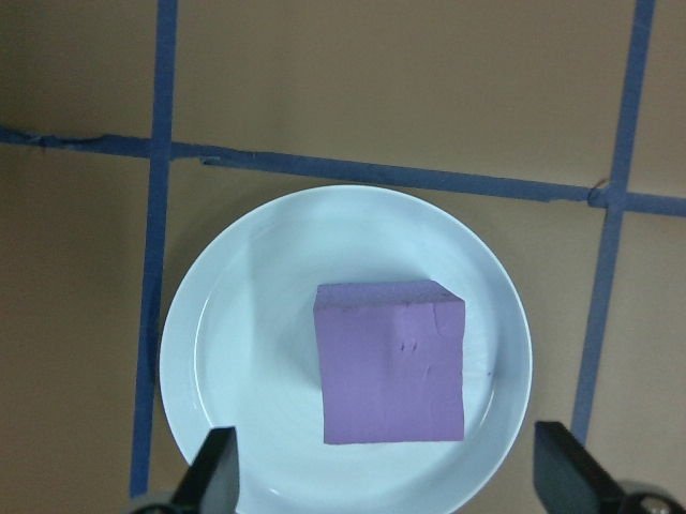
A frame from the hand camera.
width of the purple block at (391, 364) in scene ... 61 millimeters
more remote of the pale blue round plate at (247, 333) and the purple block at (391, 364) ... the pale blue round plate
